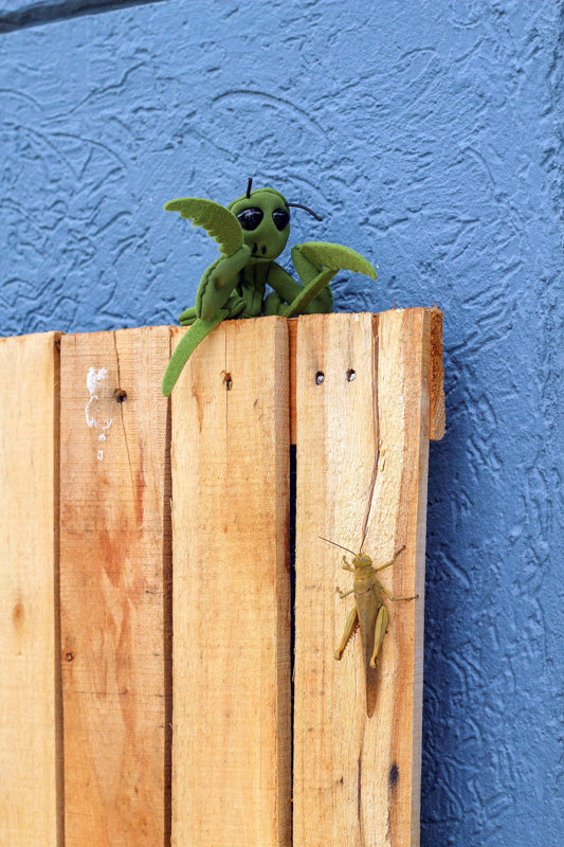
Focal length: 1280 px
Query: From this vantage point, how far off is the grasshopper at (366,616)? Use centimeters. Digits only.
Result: 70.3
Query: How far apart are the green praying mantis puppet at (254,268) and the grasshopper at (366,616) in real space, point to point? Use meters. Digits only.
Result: 0.219
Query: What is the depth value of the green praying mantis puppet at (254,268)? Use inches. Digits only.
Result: 30.2
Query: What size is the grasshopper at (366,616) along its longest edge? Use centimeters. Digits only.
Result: 8.9
